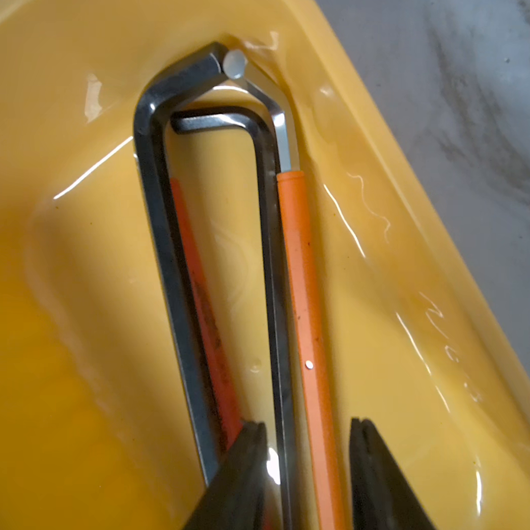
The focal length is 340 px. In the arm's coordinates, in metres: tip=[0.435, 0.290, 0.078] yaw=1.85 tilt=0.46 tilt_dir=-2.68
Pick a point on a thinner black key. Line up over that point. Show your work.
Thinner black key: pixel (270, 236)
Spot straight below the gripper: (321, 378)
Error right in the picture ≈ -0.020 m
Error up in the picture ≈ 0.053 m
Picture right, in the arm's axes = (cos(yaw), sin(yaw)) = (cos(1.85), sin(1.85)) = (-0.276, 0.961)
Picture up, in the arm's axes = (-sin(yaw), cos(yaw)) = (-0.961, -0.276)
Move = error right × picture right + error up × picture up = -0.020 × (-0.276, 0.961) + 0.053 × (-0.961, -0.276) = (-0.045, -0.034) m
Target = tip + move = (0.435, 0.290) + (-0.045, -0.034) = (0.390, 0.256) m
Distance to move = √((-0.045)² + (-0.034)²) = 0.056 m
Already lined up (within 0.02 m)? 0.056 ≥ 0.02, so no
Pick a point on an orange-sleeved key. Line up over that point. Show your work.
Orange-sleeved key: pixel (310, 310)
Spot straight below the gripper: (321, 378)
Error right in the picture ≈ -0.004 m
Error up in the picture ≈ 0.026 m
Picture right, in the arm's axes = (cos(yaw), sin(yaw)) = (cos(1.85), sin(1.85)) = (-0.276, 0.961)
Picture up, in the arm's axes = (-sin(yaw), cos(yaw)) = (-0.961, -0.276)
Move = error right × picture right + error up × picture up = -0.004 × (-0.276, 0.961) + 0.026 × (-0.961, -0.276) = (-0.024, -0.011) m
Target = tip + move = (0.435, 0.290) + (-0.024, -0.011) = (0.411, 0.279) m
Distance to move = √((-0.024)² + (-0.011)²) = 0.026 m
Already lined up (within 0.02 m)? 0.026 ≥ 0.02, so no
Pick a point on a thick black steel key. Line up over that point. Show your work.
Thick black steel key: pixel (167, 257)
Spot straight below the gripper: (321, 378)
Error right in the picture ≈ -0.058 m
Error up in the picture ≈ 0.045 m
Picture right, in the arm's axes = (cos(yaw), sin(yaw)) = (cos(1.85), sin(1.85)) = (-0.276, 0.961)
Picture up, in the arm's axes = (-sin(yaw), cos(yaw)) = (-0.961, -0.276)
Move = error right × picture right + error up × picture up = -0.058 × (-0.276, 0.961) + 0.045 × (-0.961, -0.276) = (-0.027, -0.068) m
Target = tip + move = (0.435, 0.290) + (-0.027, -0.068) = (0.408, 0.222) m
Distance to move = √((-0.027)² + (-0.068)²) = 0.073 m
Already lined up (within 0.02 m)? 0.073 ≥ 0.02, so no
